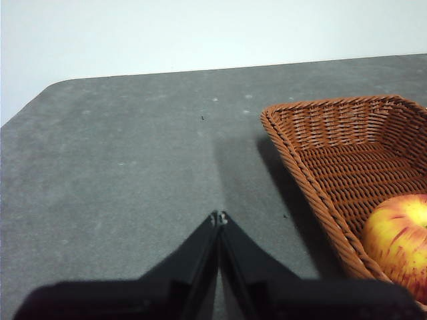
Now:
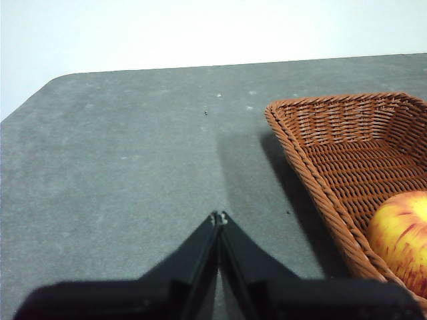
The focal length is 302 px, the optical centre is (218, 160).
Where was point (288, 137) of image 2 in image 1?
[283, 142]
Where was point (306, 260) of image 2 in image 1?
[303, 263]
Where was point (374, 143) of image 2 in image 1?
[369, 146]
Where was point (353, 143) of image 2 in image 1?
[348, 146]
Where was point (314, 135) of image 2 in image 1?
[310, 139]
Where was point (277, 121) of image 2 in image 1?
[272, 125]
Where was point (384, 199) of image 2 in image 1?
[379, 201]
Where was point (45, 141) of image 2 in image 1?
[42, 148]
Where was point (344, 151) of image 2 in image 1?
[339, 154]
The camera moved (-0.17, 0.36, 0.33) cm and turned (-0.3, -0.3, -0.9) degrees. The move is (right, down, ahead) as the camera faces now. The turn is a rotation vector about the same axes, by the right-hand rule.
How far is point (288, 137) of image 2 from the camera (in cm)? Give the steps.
In image 1: (283, 142)
Lens distortion: small
Without the rotation = (283, 142) rotated by (0.3, 0.3, 0.9) degrees = (285, 141)
Disparity in y = 141 - 137 = 4 px, too small to triangulate
Depth by eye ≈ 30.0 cm
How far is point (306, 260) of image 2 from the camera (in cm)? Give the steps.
In image 1: (303, 263)
Lens distortion: small
Without the rotation = (303, 263) rotated by (0.3, 0.3, 0.9) degrees = (303, 263)
Disparity in x = 303 - 306 = -3 px, too small to triangulate
Depth by eye ≈ 25.1 cm
